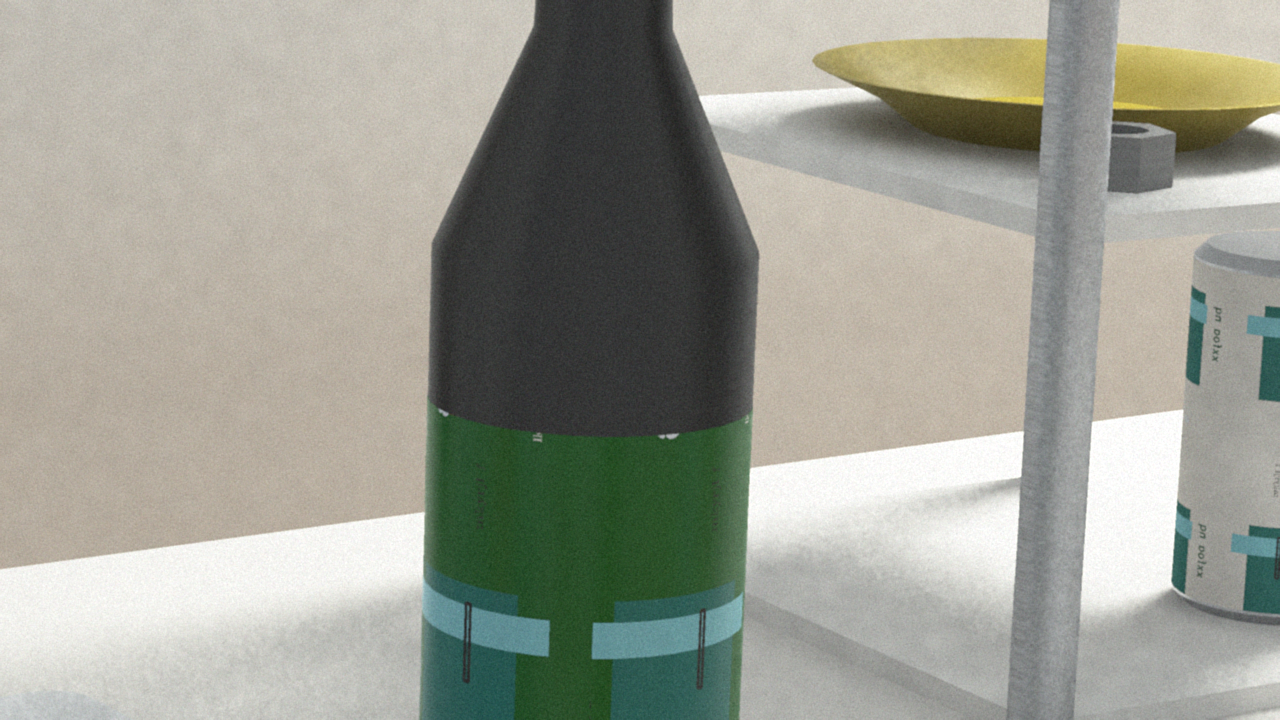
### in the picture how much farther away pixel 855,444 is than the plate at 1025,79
The additional distance from the camera to pixel 855,444, beyond the plate at 1025,79, is 18.2 inches.

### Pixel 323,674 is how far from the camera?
The distance from the camera to pixel 323,674 is 45.2 inches.

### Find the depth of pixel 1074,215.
Pixel 1074,215 lies at roughly 41.6 inches from the camera.

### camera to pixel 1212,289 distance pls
From the look of it, pixel 1212,289 is 47.3 inches from the camera.

